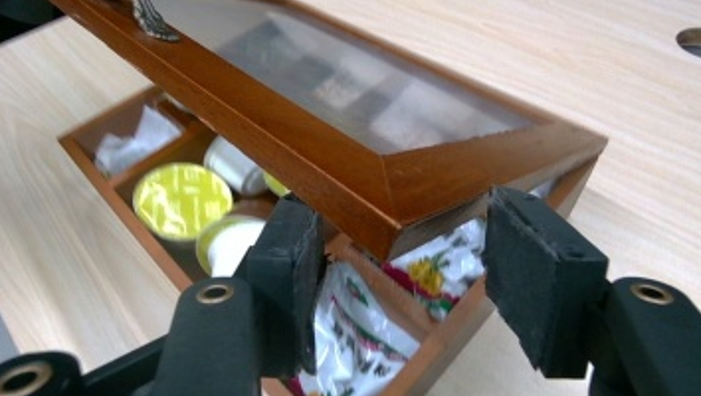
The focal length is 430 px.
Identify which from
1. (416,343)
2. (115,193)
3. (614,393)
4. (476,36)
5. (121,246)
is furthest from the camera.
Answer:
(476,36)

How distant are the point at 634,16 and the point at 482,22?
0.462 feet

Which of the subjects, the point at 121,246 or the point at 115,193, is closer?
the point at 115,193

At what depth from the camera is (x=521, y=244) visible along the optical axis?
78mm

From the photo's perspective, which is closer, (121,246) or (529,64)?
(121,246)

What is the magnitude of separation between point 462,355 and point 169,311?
6.44 inches

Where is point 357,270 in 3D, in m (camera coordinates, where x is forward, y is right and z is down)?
(0.196, 0.003, 0.033)

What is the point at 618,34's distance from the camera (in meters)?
0.371

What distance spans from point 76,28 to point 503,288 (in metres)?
0.541

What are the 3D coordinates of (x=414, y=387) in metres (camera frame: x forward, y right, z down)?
(0.170, 0.026, 0.075)

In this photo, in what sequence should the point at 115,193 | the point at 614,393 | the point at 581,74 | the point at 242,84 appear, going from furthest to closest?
the point at 581,74 > the point at 115,193 > the point at 242,84 > the point at 614,393

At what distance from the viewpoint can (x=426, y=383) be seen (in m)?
0.188

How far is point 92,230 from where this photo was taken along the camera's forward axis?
293 mm

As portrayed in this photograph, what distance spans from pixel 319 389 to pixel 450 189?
12.3cm

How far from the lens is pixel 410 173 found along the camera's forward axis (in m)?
0.095

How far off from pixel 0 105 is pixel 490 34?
0.446 m

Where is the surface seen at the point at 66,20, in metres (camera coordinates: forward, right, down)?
(0.482, -0.314, -0.196)

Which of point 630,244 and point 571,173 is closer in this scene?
point 571,173

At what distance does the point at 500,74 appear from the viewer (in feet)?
1.152

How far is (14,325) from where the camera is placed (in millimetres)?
255

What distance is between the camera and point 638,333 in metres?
0.056

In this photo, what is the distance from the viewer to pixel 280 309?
0.073 meters
